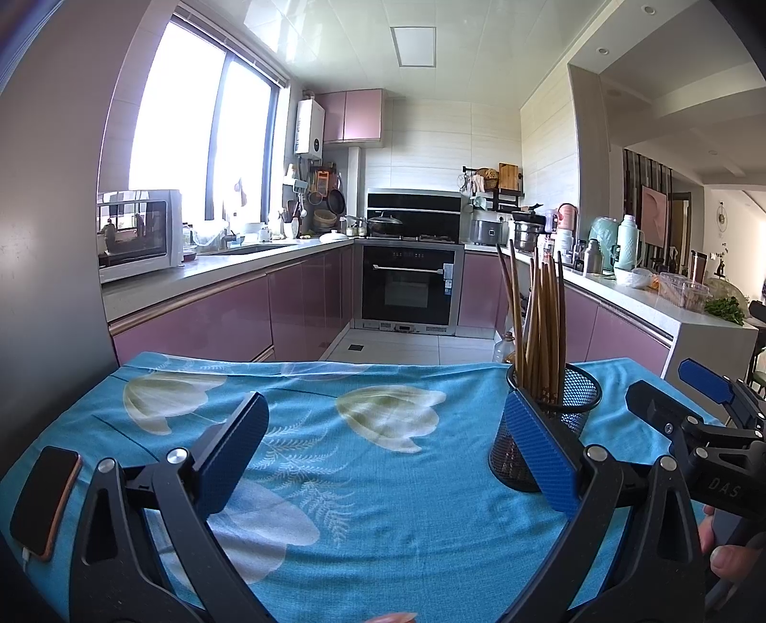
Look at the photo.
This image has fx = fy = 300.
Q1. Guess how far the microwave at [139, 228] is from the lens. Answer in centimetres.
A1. 59.5 centimetres

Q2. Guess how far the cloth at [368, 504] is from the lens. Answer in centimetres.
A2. 20.2 centimetres

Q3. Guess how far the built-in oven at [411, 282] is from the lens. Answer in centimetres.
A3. 242.8 centimetres

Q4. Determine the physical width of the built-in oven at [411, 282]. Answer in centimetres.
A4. 82.5 centimetres

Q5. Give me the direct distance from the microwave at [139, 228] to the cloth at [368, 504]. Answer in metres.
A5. 0.881 metres

